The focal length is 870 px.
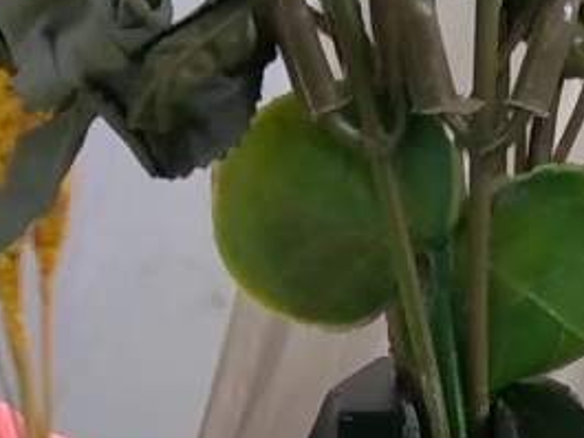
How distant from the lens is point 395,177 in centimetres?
8.2

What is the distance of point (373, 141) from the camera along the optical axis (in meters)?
0.081

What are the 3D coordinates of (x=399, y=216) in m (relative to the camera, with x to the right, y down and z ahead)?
(0.010, 0.000, 0.081)

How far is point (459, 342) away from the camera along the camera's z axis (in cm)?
8.3

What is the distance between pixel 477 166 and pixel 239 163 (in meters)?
0.023

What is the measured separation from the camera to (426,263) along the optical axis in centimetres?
8.3

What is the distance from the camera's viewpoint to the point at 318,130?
85 mm

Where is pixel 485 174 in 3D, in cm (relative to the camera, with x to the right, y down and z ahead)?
(1.8, -0.4, 8.2)

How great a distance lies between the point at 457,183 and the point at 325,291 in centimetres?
1.6

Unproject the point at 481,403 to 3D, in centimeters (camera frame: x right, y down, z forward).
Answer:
(1.8, 1.8, 8.2)

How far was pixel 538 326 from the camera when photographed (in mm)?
83

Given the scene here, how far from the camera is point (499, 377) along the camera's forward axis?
0.084 metres

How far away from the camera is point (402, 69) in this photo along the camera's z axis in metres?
0.082

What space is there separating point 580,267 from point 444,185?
0.016 meters

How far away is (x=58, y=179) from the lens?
0.106 meters

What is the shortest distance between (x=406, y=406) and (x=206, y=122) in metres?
0.035
